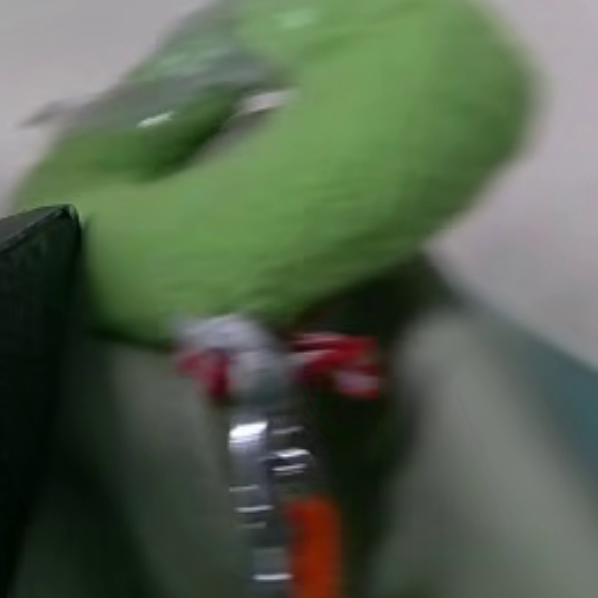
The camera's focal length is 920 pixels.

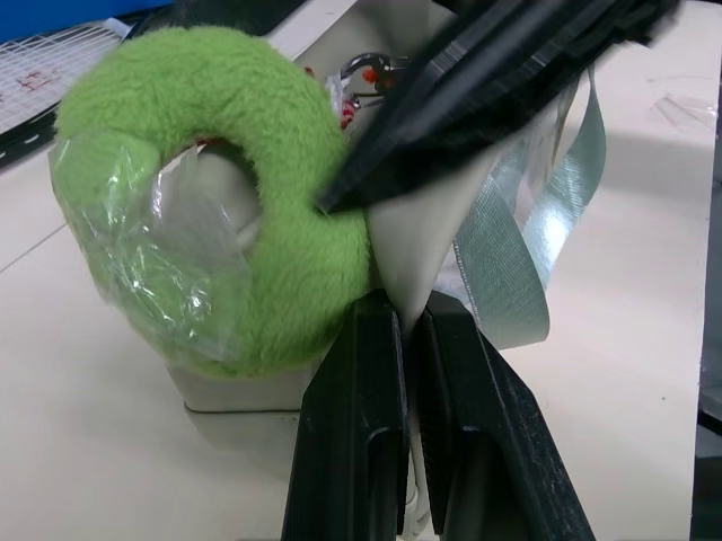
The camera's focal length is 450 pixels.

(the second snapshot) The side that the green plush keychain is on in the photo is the left.
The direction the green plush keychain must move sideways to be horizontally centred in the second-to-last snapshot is left.
